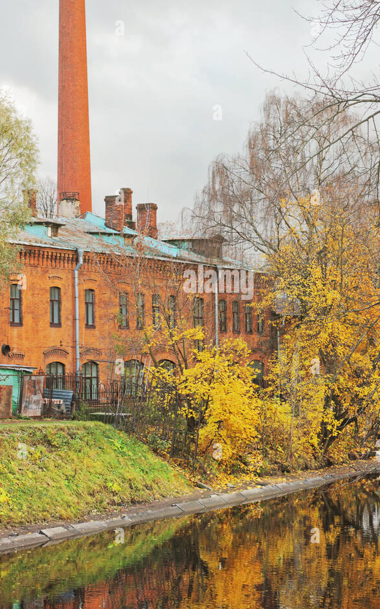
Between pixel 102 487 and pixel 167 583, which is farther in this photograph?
pixel 102 487

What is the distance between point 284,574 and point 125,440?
1201 centimetres

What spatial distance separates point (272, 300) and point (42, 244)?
35.0 feet

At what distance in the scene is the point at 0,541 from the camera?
1902 cm

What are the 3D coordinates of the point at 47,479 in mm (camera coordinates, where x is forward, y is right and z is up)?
(22642, -3796, -4680)

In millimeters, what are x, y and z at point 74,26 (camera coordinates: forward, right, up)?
(51341, -6953, 16819)

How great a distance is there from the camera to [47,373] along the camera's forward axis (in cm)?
3780

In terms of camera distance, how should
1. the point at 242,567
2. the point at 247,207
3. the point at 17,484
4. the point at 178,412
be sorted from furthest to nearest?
1. the point at 247,207
2. the point at 178,412
3. the point at 17,484
4. the point at 242,567

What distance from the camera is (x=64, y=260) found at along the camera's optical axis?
39240 mm

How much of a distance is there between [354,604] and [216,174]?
1178 inches

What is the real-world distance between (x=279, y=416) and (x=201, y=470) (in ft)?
16.4

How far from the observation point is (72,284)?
39.6 metres

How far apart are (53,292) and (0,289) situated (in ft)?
30.4

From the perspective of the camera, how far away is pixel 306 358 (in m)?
34.7

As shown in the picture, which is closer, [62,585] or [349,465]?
[62,585]

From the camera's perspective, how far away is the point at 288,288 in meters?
34.0

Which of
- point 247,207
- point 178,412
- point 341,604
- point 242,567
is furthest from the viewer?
point 247,207

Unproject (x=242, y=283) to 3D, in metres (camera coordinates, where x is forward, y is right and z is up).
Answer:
(48.47, 3.00, 1.22)

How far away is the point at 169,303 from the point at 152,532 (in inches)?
544

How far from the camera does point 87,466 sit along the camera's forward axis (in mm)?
24474

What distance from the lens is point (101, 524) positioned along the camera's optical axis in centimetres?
2207

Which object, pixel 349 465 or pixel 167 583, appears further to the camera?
pixel 349 465

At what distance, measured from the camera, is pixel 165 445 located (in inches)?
1151
